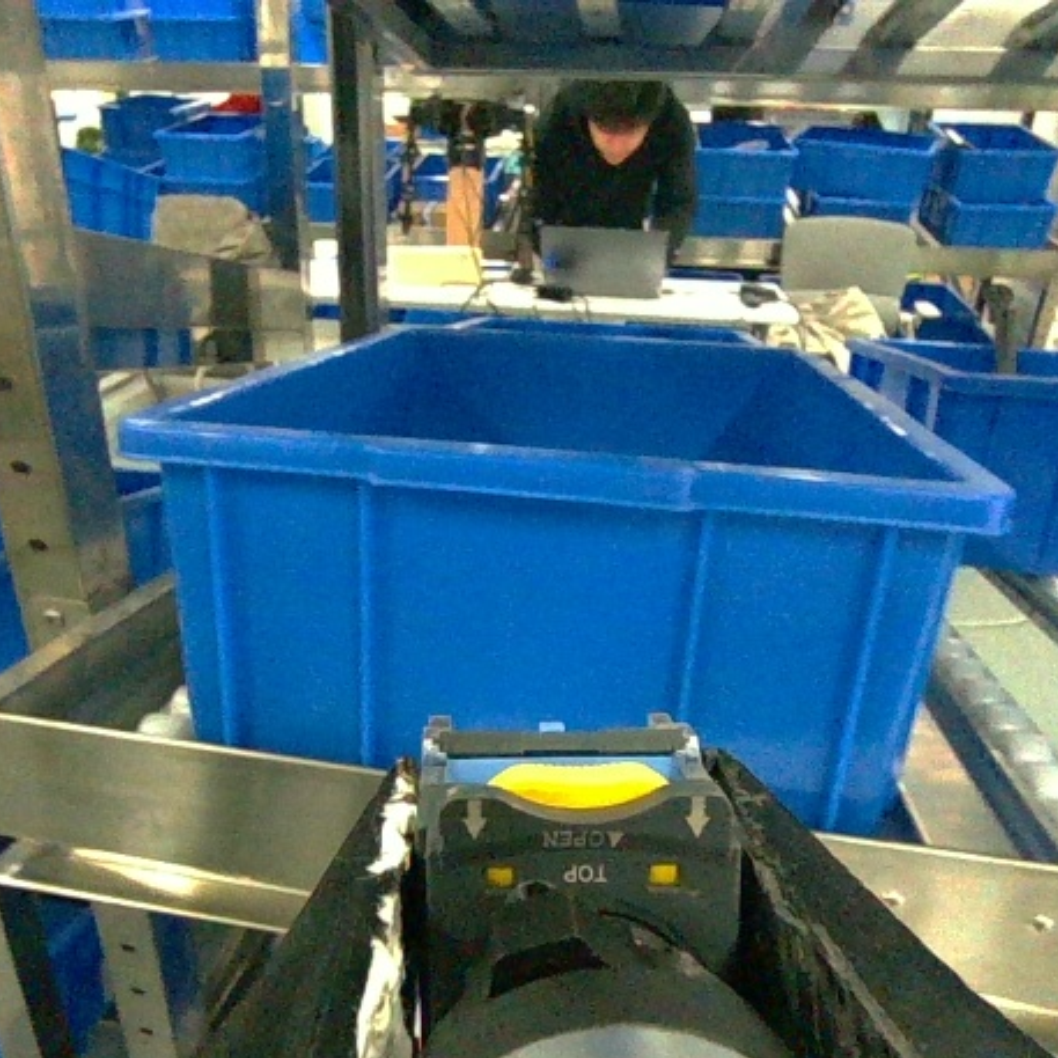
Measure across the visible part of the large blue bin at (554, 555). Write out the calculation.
Physical span ≈ 32.4 cm
Edges: (168, 503), (941, 608)
Span in pixels = √((941 − 168)² + (608 − 503)²) = 780 px
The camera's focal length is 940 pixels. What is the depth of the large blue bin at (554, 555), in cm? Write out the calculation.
Distance from the camera = focal length × physical span ÷ span in pixels = 940 × 32.4 ÷ 780 = 39.0 cm
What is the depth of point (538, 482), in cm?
35.7
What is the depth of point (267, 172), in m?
1.017
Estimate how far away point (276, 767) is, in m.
0.431
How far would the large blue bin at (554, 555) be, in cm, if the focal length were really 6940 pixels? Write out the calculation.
Distance from the camera = focal length × physical span ÷ span in pixels = 6940 × 32.4 ÷ 780 = 288.3 cm
